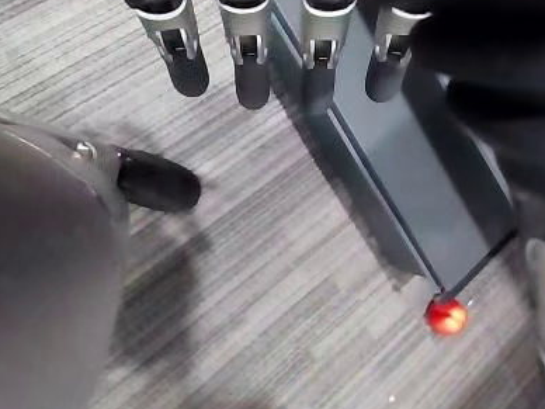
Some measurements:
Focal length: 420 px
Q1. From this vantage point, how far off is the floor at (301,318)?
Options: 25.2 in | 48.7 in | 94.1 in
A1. 25.2 in

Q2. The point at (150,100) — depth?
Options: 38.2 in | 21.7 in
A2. 21.7 in

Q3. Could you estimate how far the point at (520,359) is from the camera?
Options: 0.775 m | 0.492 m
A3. 0.775 m

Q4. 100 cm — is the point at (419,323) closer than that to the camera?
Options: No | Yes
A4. Yes

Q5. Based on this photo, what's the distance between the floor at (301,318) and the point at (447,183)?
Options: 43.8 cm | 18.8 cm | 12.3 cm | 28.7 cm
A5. 28.7 cm

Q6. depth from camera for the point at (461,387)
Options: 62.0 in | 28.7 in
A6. 28.7 in

